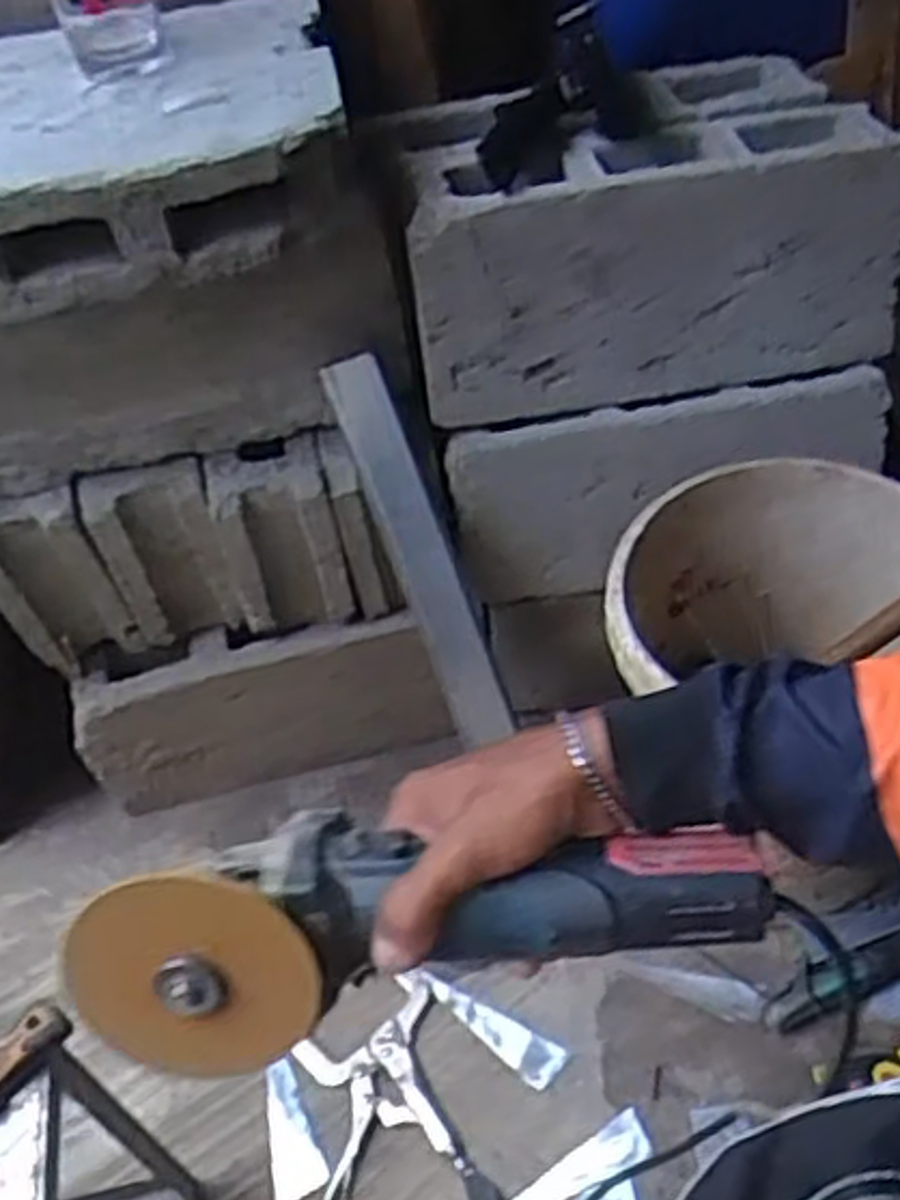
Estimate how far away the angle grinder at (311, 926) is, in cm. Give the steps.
Endpoints: (79, 1019), (750, 841)
Real span ≈ 29.7 cm
Apparent span = √((750 - 79)² + (1019 - 841)²) = 694 px
Focal length ≈ 1220 px
Distance = focal length · real span / apparent span = 1220 · 29.7 / 694 = 52.2 cm
